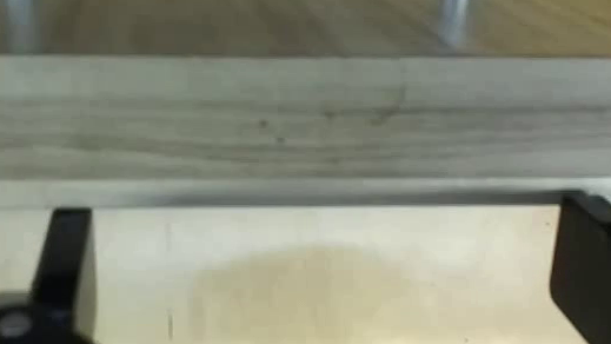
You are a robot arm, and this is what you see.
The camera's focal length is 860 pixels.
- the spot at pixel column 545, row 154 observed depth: 0.17 meters
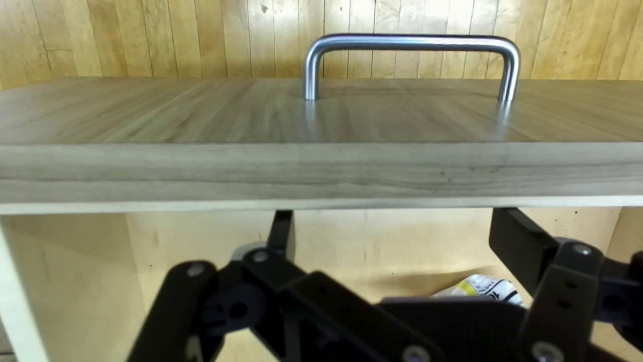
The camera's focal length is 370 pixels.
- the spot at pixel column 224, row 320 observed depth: 0.11 meters
